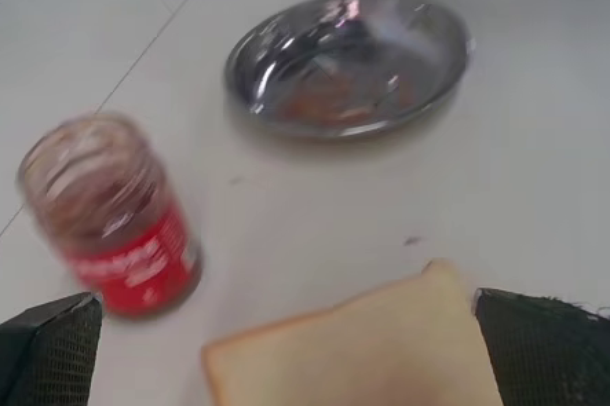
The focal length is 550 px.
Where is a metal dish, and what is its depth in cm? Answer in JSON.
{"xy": [344, 65], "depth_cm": 33.2}
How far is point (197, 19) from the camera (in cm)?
41.8
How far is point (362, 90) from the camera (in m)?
0.316
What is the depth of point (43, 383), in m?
0.074
